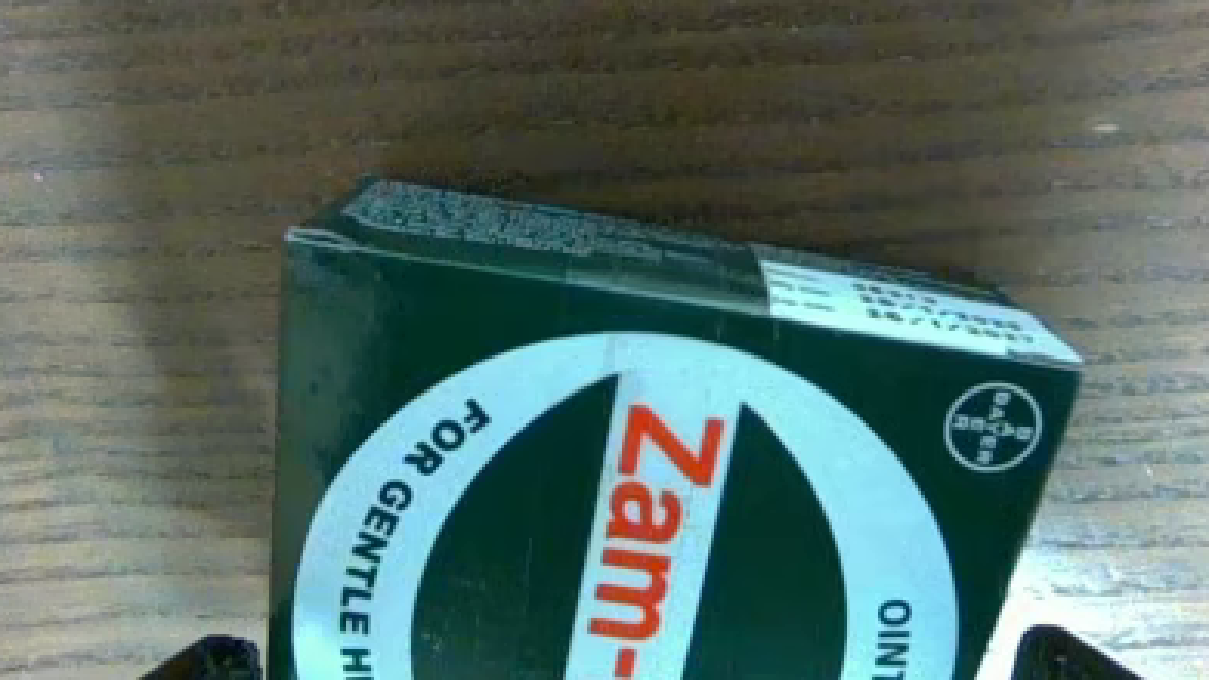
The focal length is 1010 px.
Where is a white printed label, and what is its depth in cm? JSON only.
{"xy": [827, 298], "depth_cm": 8.3}
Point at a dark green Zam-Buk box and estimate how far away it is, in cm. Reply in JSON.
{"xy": [669, 449], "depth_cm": 7.8}
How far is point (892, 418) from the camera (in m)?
0.08
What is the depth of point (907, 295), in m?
0.09
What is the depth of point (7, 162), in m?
0.10
